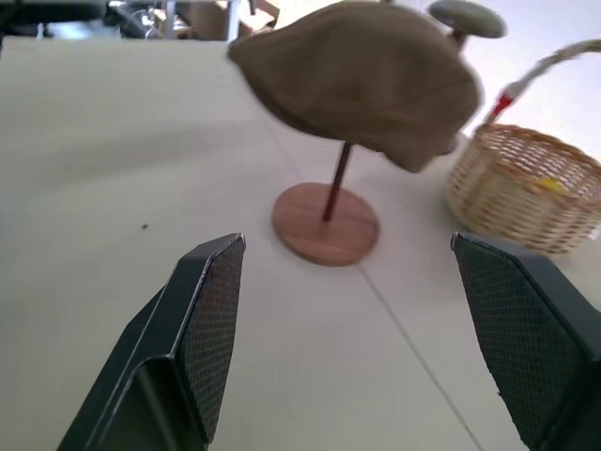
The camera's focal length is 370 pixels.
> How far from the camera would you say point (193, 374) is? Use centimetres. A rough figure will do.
6cm.
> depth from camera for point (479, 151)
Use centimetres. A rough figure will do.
49cm.
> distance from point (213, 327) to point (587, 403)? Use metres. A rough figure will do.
0.07m.
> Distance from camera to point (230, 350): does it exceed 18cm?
No.
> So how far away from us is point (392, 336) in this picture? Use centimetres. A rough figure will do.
38cm.
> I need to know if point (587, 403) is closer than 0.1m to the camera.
Yes.
